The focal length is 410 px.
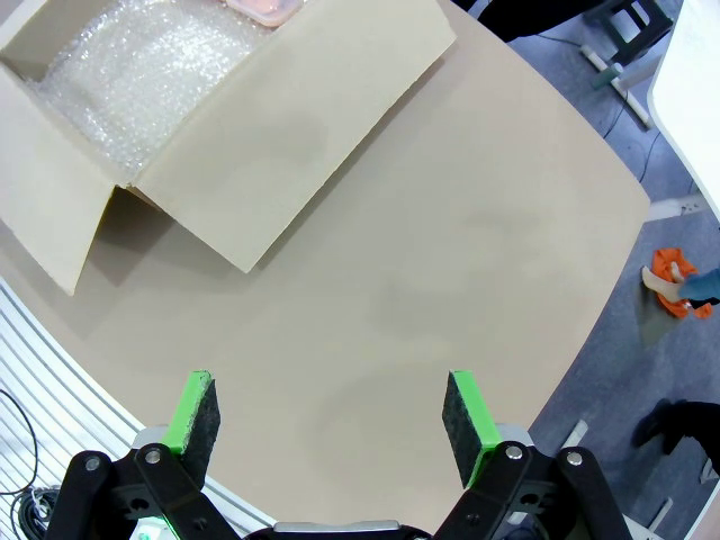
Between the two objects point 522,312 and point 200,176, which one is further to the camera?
point 522,312

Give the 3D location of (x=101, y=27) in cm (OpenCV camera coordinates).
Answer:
(-29.9, -28.9, 33.6)

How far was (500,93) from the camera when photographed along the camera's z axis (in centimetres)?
42.7

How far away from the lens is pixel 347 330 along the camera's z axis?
39.1 cm

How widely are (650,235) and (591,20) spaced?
1.14 meters

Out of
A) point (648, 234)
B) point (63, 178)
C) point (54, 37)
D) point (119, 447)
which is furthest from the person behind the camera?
point (648, 234)

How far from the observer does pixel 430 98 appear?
41.2 cm

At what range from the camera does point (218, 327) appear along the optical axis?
371mm

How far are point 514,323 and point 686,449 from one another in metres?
2.14

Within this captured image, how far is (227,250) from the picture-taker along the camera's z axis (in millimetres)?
332

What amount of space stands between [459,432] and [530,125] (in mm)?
426

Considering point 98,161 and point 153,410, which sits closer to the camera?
point 98,161

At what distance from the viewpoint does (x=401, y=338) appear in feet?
1.31

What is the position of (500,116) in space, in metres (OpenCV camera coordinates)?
(0.160, -0.186, 0.426)

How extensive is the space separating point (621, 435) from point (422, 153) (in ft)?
5.62

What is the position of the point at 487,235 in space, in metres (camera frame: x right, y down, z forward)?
(0.135, -0.045, 0.418)

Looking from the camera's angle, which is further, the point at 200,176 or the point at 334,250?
the point at 334,250

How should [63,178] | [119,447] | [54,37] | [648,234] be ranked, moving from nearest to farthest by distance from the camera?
[63,178] < [54,37] < [119,447] < [648,234]

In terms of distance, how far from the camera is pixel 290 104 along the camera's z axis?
1.038ft

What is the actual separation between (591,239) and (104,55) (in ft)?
2.02

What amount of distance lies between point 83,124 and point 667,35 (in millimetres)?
2482

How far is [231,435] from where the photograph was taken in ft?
1.21

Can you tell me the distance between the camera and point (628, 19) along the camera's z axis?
5.170ft
